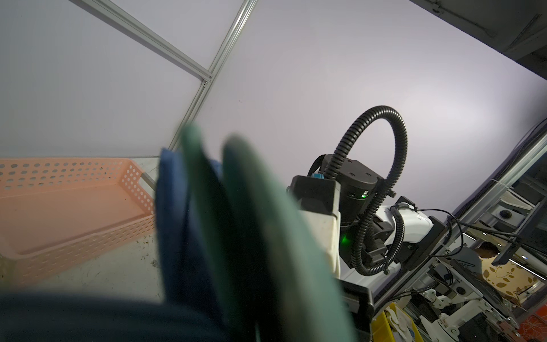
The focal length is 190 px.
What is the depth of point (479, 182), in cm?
60.4
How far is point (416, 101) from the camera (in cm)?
62.9
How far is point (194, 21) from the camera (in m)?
0.615
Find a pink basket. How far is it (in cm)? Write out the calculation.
Pixel: (77, 207)
Opposite edges: (77, 158), (77, 264)
Span in pixels = 264 - 158 = 106 px
True span ≈ 22.7 cm
Distance = focal length * true span / span in pixels = 190 * 22.7 / 106 = 40.7 cm
